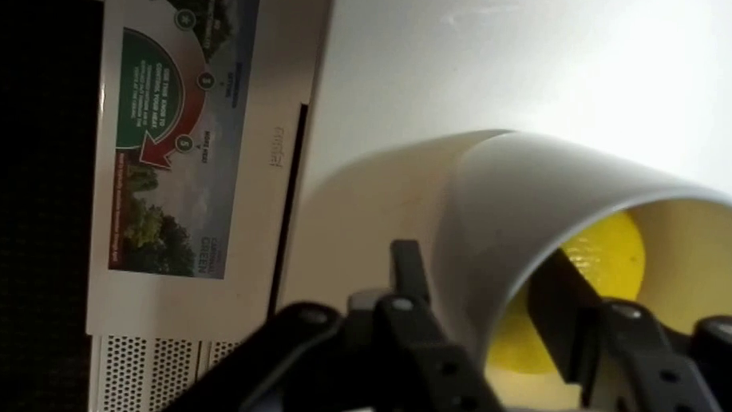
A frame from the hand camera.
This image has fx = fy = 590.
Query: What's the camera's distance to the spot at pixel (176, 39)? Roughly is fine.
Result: About 36 cm.
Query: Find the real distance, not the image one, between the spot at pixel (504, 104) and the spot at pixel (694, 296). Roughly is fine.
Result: About 10 cm, straight-line.
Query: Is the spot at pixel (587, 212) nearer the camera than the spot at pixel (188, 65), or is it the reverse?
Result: The spot at pixel (587, 212).
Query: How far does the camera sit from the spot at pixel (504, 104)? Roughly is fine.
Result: 23 cm from the camera.
